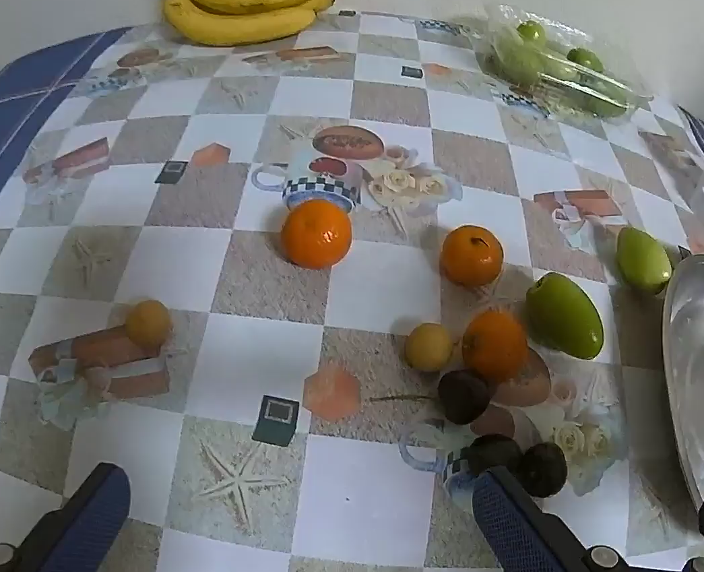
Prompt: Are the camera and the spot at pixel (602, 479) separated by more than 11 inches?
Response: No.

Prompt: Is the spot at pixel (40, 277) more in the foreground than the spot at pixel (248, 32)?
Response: Yes.

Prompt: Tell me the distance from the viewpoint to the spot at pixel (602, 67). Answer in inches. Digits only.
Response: 15.5

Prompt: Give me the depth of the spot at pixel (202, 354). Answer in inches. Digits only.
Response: 8.4

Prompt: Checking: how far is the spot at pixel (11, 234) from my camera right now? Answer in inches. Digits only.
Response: 9.9

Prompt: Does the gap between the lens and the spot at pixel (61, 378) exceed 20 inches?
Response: No.

